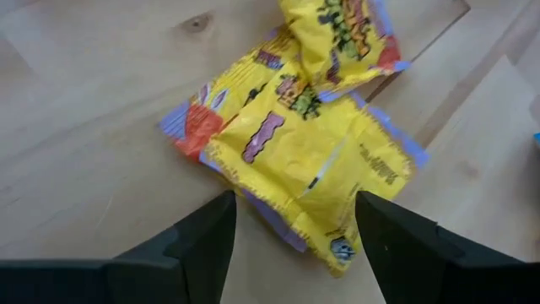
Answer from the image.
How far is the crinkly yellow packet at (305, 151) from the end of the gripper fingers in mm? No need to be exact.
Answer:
21
